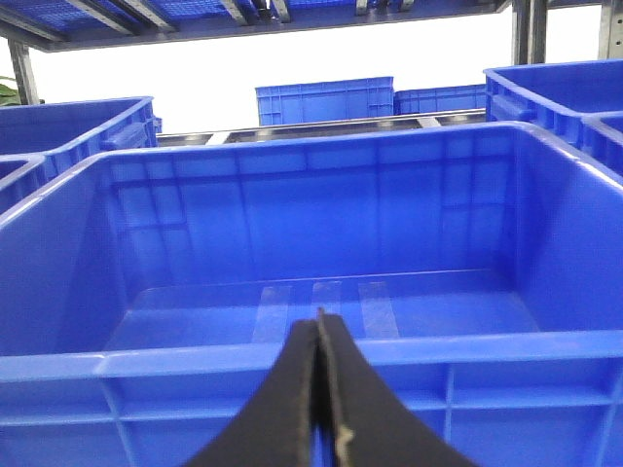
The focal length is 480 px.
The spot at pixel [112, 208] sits 48.5 centimeters from the camera.
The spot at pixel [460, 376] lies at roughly 19.2 centimeters from the camera.
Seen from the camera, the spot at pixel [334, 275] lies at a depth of 52.6 centimeters.
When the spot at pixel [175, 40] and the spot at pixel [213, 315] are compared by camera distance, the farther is the spot at pixel [175, 40].
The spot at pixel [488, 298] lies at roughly 47.6 centimeters from the camera.
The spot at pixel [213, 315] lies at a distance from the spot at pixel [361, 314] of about 15.0 centimeters.
